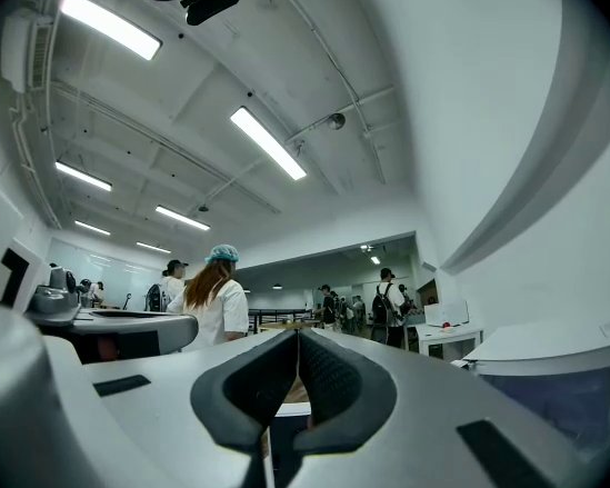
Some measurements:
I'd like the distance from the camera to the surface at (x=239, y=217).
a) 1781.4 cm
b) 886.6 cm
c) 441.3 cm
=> c
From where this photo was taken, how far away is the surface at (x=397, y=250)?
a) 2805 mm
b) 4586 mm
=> b
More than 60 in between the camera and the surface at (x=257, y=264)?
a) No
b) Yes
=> b
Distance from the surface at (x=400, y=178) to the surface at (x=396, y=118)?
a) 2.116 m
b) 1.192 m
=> b
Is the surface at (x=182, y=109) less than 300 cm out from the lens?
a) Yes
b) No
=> a
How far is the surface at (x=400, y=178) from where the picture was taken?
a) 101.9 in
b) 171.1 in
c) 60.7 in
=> a
